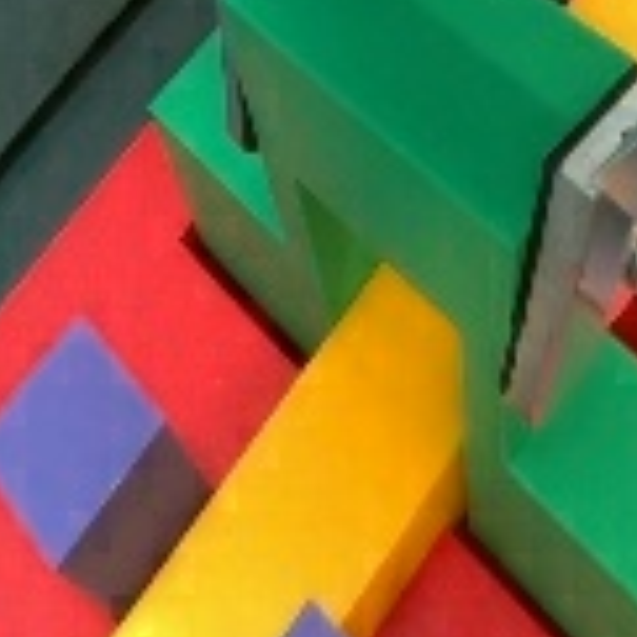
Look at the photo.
Is the spot at x=450, y=460 less than 37 cm away from where the picture was taken? True or false?

true

Is the spot at x=476, y=65 less than 20 cm away from where the picture was taken? True or false?

true

Is the spot at x=86, y=86 less than 81 cm away from where the picture was taken? True or false?

true

Is the spot at x=197, y=576 less than 29 cm away from where the picture was taken? True or false?

true

Is the spot at x=586, y=160 less than 6 cm away from where the picture was taken? True or false?

false

Is the spot at x=207, y=439 less than 52 cm away from where the picture was taken? True or false?

true

